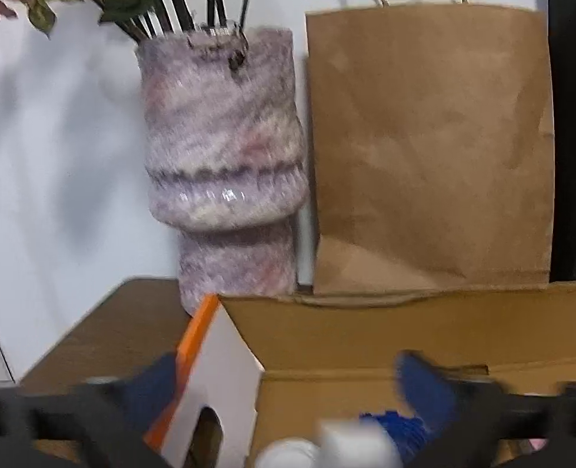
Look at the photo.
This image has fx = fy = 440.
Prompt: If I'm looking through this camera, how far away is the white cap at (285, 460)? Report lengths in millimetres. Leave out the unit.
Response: 210

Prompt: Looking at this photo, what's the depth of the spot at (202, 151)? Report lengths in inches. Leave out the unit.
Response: 11.9

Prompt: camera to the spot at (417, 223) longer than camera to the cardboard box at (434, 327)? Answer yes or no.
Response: yes

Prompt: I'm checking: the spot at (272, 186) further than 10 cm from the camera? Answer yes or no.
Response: yes

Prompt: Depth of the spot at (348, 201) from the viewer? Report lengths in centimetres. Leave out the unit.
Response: 37.3

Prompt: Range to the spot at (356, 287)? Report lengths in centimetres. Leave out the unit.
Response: 37.3

